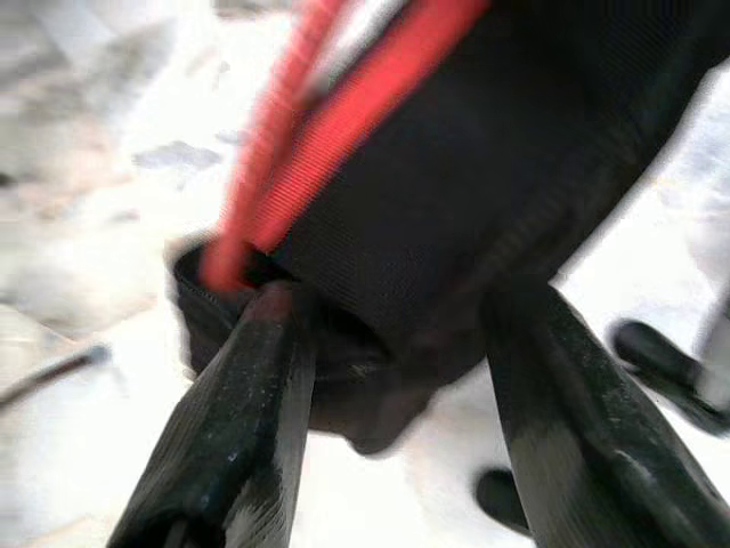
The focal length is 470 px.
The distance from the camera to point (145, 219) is 0.86 m.
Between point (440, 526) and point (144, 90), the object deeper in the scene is point (144, 90).
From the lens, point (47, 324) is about 0.84 m away.
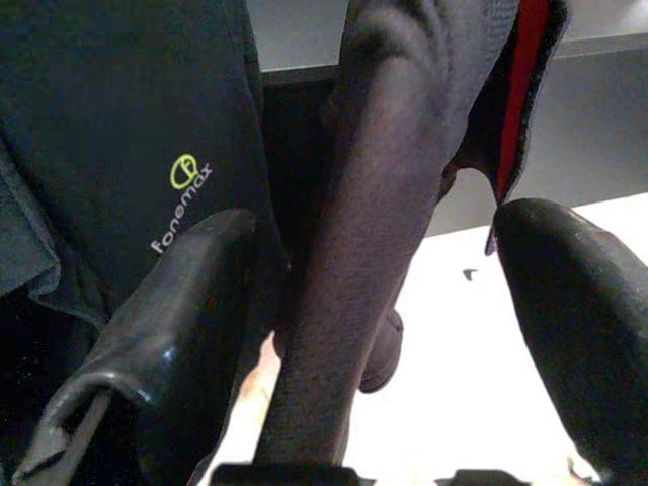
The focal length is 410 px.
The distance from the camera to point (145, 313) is 0.06 m.
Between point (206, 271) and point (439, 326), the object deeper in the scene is point (439, 326).
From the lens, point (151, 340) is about 0.06 m away.
